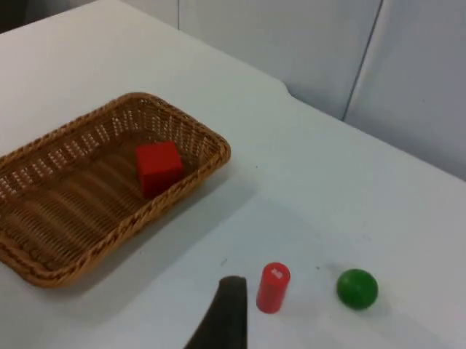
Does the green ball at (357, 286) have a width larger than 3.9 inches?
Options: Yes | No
No

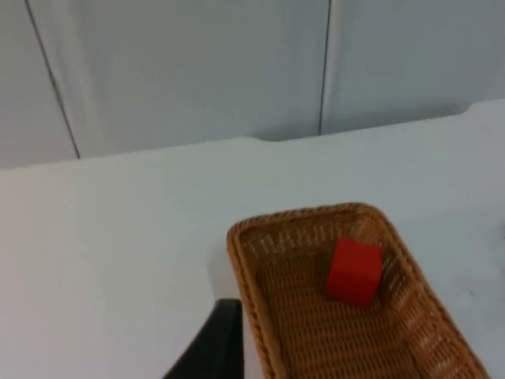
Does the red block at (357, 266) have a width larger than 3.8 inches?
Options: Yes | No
No

